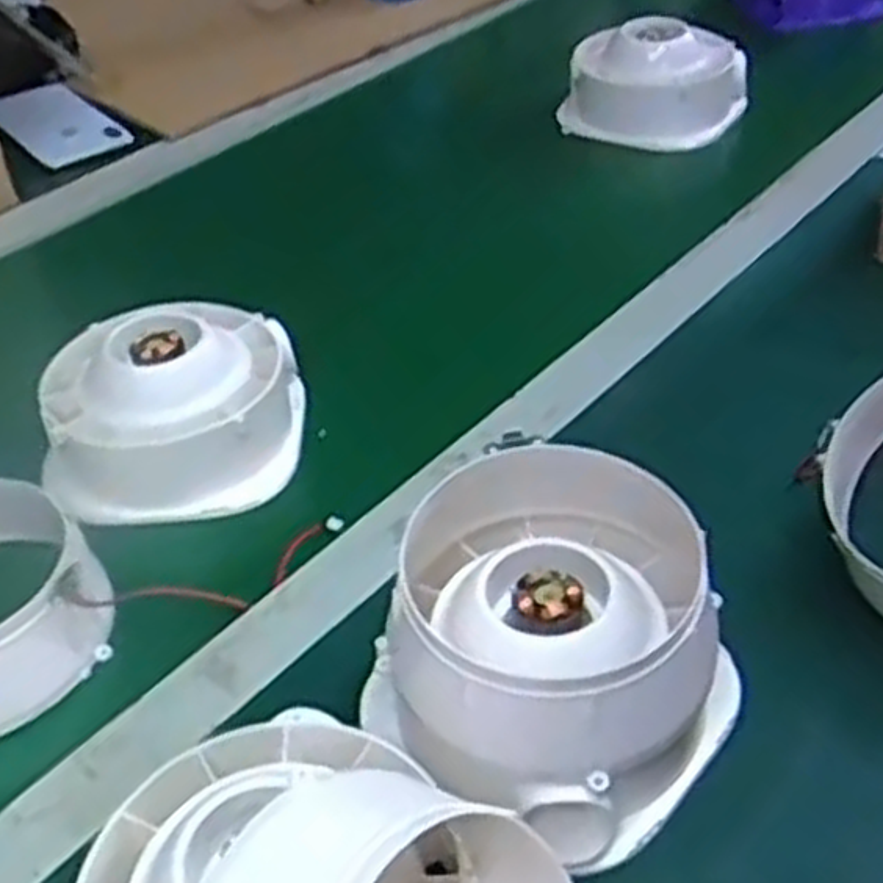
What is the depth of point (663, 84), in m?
0.921
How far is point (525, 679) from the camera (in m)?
0.421
